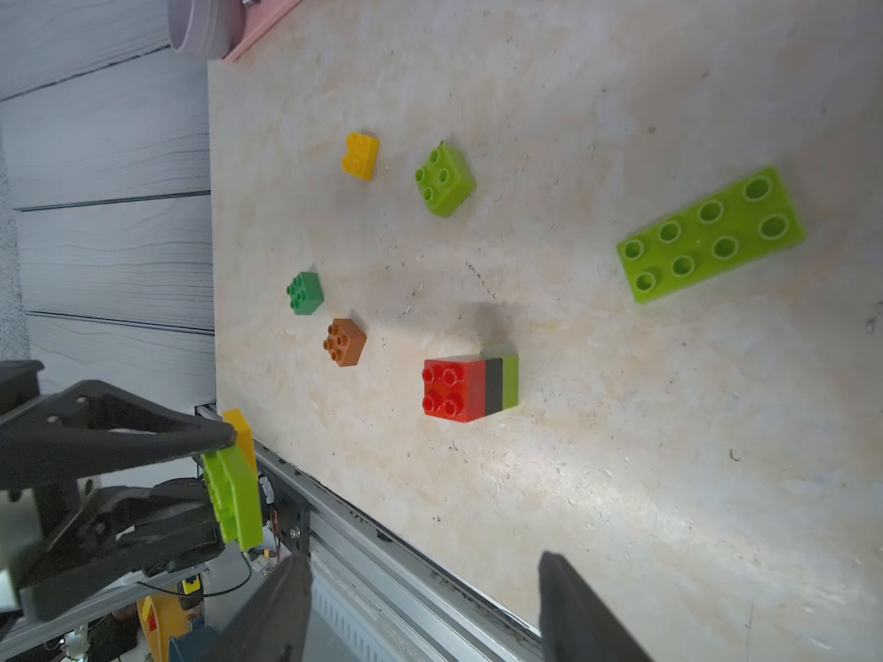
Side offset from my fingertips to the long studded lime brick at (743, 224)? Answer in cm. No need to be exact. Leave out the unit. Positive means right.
13
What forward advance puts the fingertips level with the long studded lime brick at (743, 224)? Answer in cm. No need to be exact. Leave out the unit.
10
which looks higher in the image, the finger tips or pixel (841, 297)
pixel (841, 297)
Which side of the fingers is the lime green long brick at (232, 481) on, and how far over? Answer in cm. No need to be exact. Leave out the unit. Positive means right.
-8
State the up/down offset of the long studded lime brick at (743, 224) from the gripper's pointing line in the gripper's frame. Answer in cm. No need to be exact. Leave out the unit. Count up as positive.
6
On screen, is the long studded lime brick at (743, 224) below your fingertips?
no
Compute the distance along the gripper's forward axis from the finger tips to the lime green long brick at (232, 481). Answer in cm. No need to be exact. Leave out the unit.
5
